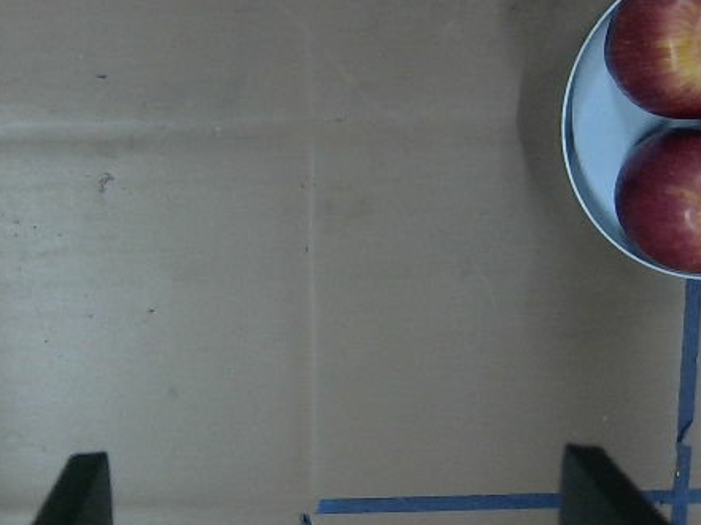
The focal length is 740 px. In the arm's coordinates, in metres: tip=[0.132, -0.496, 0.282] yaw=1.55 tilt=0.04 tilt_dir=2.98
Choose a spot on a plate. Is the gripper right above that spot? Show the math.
Plate: pixel (603, 124)
Where the gripper would land: (295, 264)
Gap right in the picture ≈ 0.179 m
Gap up in the picture ≈ 0.079 m
Picture right, in the arm's axes = (cos(yaw), sin(yaw)) = (cos(1.55), sin(1.55)) = (0.021, 1.000)
Picture up, in the arm's axes = (-sin(yaw), cos(yaw)) = (-1.000, 0.021)
Move = gap right · picture right + gap up · picture up = 0.179 · (0.021, 1.000) + 0.079 · (-1.000, 0.021) = (-0.075, 0.181) m
Target = tip + move = (0.132, -0.496) + (-0.075, 0.181) = (0.057, -0.315) m
Distance to move = √((-0.075)² + 0.181²) = 0.196 m
Lined up (within 0.02 m)? 0.196 ≥ 0.02, so no
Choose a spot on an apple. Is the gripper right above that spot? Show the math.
Apple: pixel (695, 32)
Where the gripper would land: (295, 264)
Gap right in the picture ≈ 0.196 m
Gap up in the picture ≈ 0.121 m
Picture right, in the arm's axes = (cos(yaw), sin(yaw)) = (cos(1.55), sin(1.55)) = (0.021, 1.000)
Picture up, in the arm's axes = (-sin(yaw), cos(yaw)) = (-1.000, 0.021)
Move = gap right · picture right + gap up · picture up = 0.196 · (0.021, 1.000) + 0.121 · (-1.000, 0.021) = (-0.117, 0.199) m
Target = tip + move = (0.132, -0.496) + (-0.117, 0.199) = (0.015, -0.297) m
Distance to move = √((-0.117)² + 0.199²) = 0.231 m
Lined up (within 0.02 m)? 0.231 ≥ 0.02, so no
